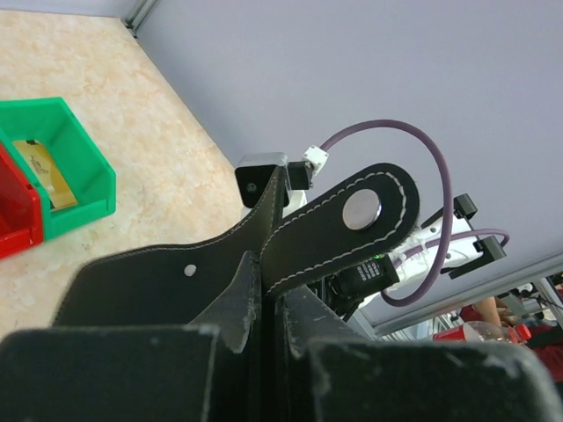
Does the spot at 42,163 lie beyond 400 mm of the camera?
yes
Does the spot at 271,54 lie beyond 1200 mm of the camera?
no
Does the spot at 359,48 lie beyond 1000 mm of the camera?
no
